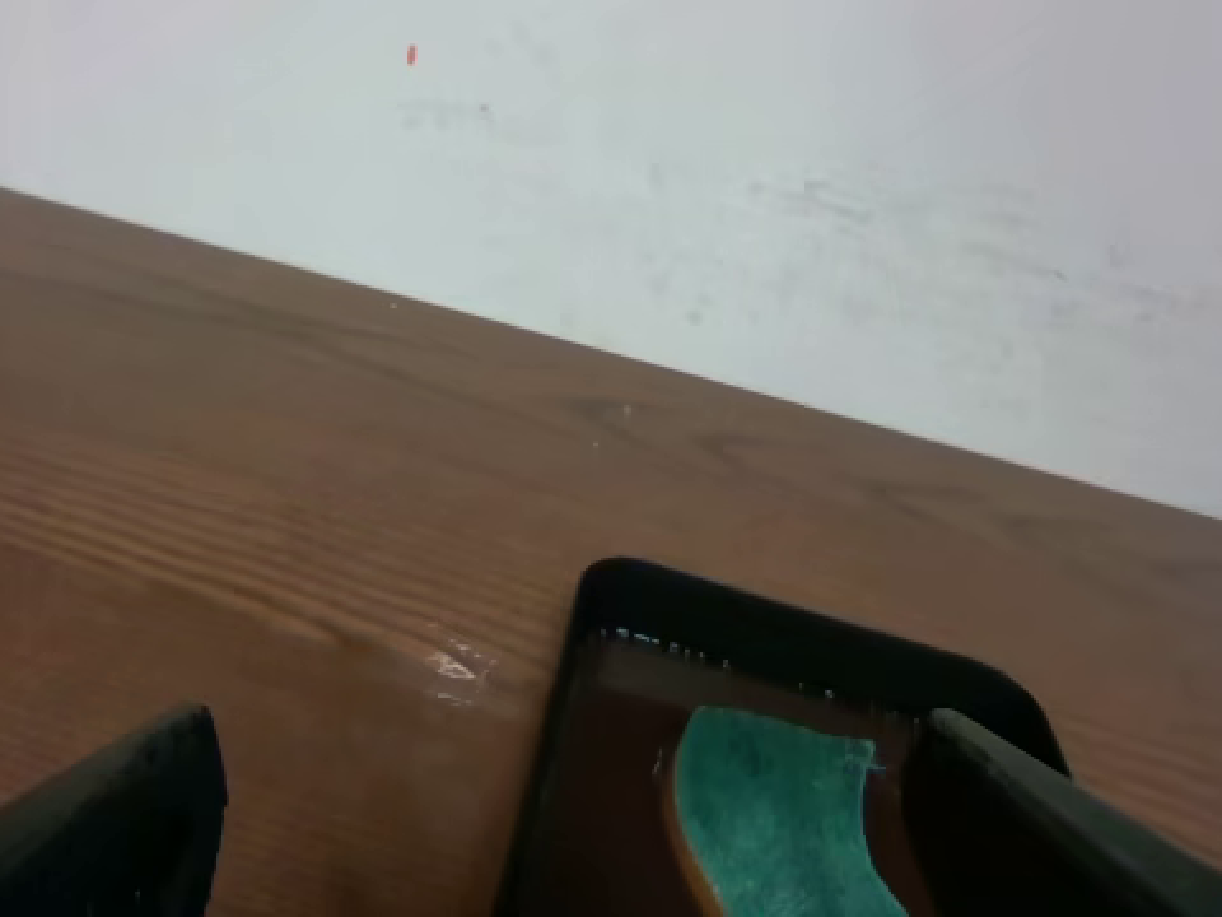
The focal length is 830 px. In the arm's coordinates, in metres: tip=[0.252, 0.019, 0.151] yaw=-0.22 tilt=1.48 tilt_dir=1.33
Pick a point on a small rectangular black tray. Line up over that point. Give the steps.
Small rectangular black tray: at (815, 640)
Going straight down, the gripper lands: below the image
Gap right in the image ~ 0.136 m
Gap up in the image ~ 0.188 m
Image right, in the arm's axes = (cos(yaw), sin(yaw)) = (cos(-0.22), sin(-0.22)) = (0.976, -0.218)
Image up, in the arm's axes = (-sin(yaw), cos(yaw)) = (0.218, 0.976)
Move = gap right * image right + gap up * image up = 0.136 * (0.976, -0.218) + 0.188 * (0.218, 0.976) = (0.174, 0.154) m
Goal = tip + move = (0.252, 0.019) + (0.174, 0.154) = (0.426, 0.173) m
Distance to move = sqrt(0.174**2 + 0.154**2) = 0.232 m
Already lined up (within 0.02 m)? 0.232 >= 0.02, so no
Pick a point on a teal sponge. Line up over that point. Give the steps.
Teal sponge: at (777, 803)
Going straight down, the gripper lands: below the image
Gap right in the image ~ 0.104 m
Gap up in the image ~ 0.109 m
Image right, in the arm's axes = (cos(yaw), sin(yaw)) = (cos(-0.22), sin(-0.22)) = (0.976, -0.218)
Image up, in the arm's axes = (-sin(yaw), cos(yaw)) = (0.218, 0.976)
Move = gap right * image right + gap up * image up = 0.104 * (0.976, -0.218) + 0.109 * (0.218, 0.976) = (0.125, 0.084) m
Goal = tip + move = (0.252, 0.019) + (0.125, 0.084) = (0.377, 0.103) m
Distance to move = sqrt(0.125**2 + 0.084**2) = 0.151 m
Already lined up (within 0.02 m)? 0.151 >= 0.02, so no
